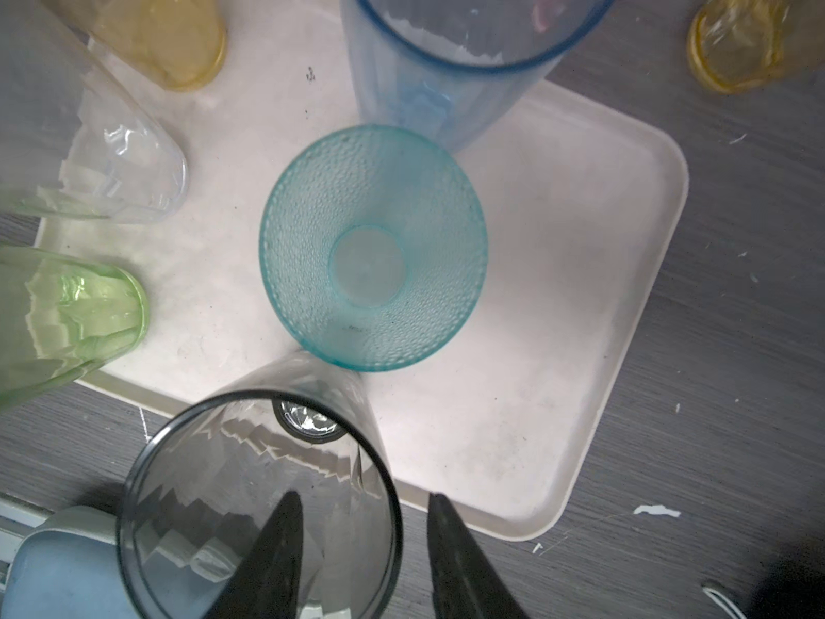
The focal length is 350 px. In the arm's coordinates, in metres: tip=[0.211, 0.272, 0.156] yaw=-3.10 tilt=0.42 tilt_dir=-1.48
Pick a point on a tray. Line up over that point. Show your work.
Tray: at (489, 413)
Going straight down, the gripper lands at: (377, 498)
Gap right in the picture ≈ 0.074 m
Gap up in the picture ≈ -0.021 m, after correcting for the viewing angle (in raw pixels, the point is above the landing spot)
Picture right, in the arm's axes = (cos(yaw), sin(yaw)) = (cos(-3.10), sin(-3.10)) = (-0.999, -0.042)
Picture up, in the arm's axes = (-sin(yaw), cos(yaw)) = (0.042, -0.999)
Move = gap right × picture right + gap up × picture up = 0.074 × (-0.999, -0.042) + (-0.021) × (0.042, -0.999) = (-0.075, 0.018) m
New position = tip + move = (0.211, 0.272) + (-0.075, 0.018) = (0.136, 0.290) m
Length of the move = √((-0.075)² + 0.018²) = 0.077 m
Lined up to begin with (within 0.02 m)? 0.077 ≥ 0.02, so no
